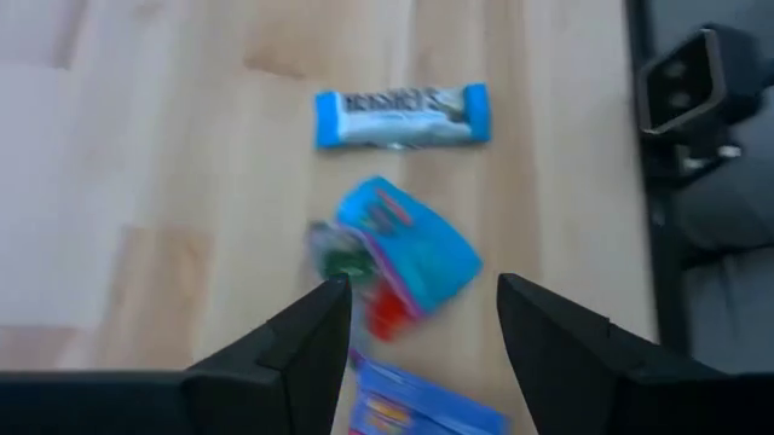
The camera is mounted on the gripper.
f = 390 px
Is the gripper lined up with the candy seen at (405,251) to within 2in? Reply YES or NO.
YES
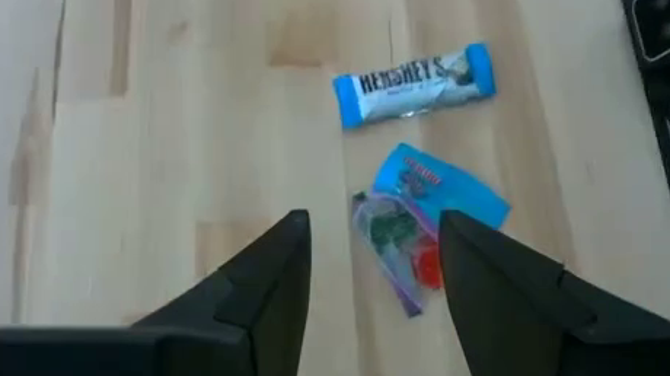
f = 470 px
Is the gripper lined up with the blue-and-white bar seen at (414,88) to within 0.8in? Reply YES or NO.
NO
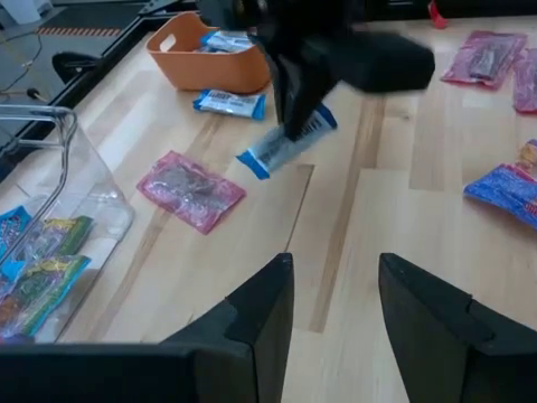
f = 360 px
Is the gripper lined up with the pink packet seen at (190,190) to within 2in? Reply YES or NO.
NO
